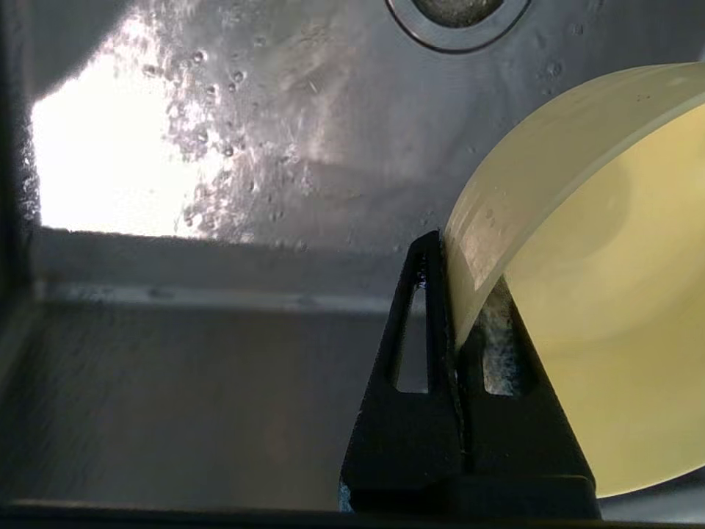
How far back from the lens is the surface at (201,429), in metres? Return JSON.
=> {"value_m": 0.276}
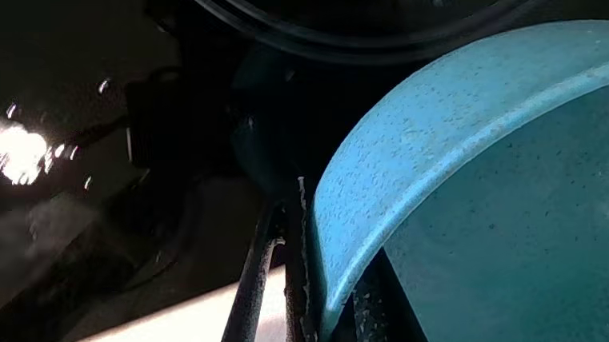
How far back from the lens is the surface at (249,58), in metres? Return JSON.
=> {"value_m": 0.198}
